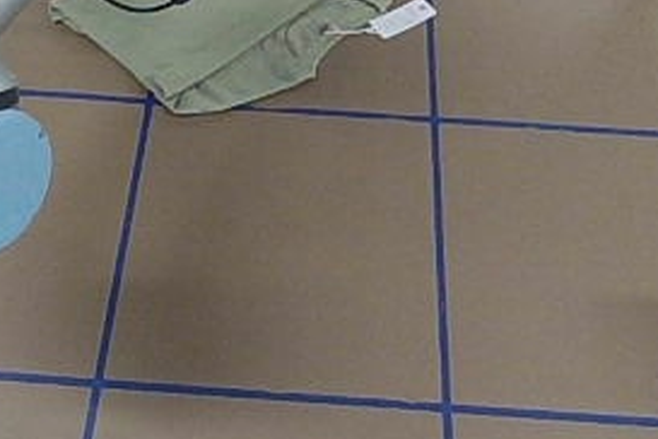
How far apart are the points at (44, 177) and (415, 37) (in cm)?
74.1
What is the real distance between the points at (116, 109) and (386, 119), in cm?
37.7
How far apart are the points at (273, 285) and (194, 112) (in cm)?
28.0
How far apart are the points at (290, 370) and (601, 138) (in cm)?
54.3
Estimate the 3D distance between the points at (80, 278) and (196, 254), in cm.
14.5
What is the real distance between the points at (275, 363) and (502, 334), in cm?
27.2
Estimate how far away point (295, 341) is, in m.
1.055
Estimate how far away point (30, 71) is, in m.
1.281
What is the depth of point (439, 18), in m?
1.347
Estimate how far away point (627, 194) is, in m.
1.173
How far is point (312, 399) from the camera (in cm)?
100.9
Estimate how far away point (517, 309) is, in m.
1.076
